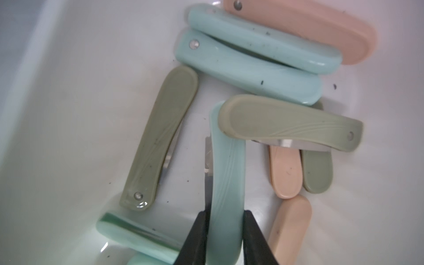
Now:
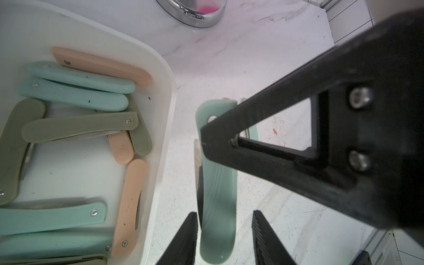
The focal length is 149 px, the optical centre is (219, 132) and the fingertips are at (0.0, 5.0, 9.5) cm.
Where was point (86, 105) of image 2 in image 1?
[255, 89]
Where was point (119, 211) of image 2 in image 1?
out of view
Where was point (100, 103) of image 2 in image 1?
[279, 90]
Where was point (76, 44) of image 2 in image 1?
out of view
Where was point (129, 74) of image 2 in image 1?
[340, 34]
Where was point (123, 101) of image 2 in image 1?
[317, 90]
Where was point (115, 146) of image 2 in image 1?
[280, 167]
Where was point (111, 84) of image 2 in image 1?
[307, 53]
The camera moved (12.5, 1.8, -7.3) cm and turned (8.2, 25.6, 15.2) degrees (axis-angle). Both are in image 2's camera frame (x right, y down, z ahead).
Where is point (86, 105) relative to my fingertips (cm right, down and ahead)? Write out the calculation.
In image 1: (255, 89)
Lens distortion: small
Without the rotation = (255, 89) rotated by (-8.2, -25.6, -15.2) degrees = (178, 112)
Disparity in x = 178 - 86 = 92 px
Pixels from centre = 178 - 219 = -41 px
Depth = (focal length * move right - pixels from centre * move ahead) / disparity = (149 * 12.5 - (-41) * (-7.3)) / 92 = (1862.5 - 299.3) / 92 = 1563.2 / 92 = 17.0 cm
Right of the camera: about -15.2 cm
Down from the camera: about -2.9 cm
Offset = (right, down, depth) - fingertips = (-15.2, -2.9, 17.0) - (0.0, 5.0, 9.5) = (-15.2, -7.9, 7.5) cm
Between the fingers? no
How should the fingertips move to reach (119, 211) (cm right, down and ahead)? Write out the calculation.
In image 1: out of view, so can't triangulate
Depth by eye: about 16.7 cm
Right of the camera: about -11.2 cm
Down from the camera: about 8.3 cm
Offset = (right, down, depth) - fingertips = (-11.2, 8.3, 16.7) - (0.0, 5.0, 9.5) = (-11.2, 3.3, 7.2) cm
Between the fingers? no
